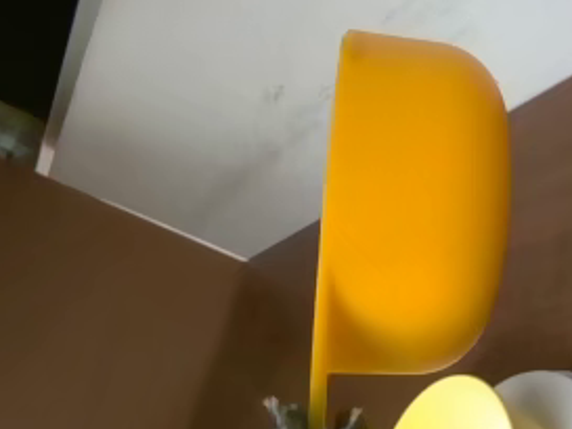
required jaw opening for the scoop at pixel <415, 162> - 29 mm.
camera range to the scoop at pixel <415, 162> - 103 mm.
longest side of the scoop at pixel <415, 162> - 55 mm.
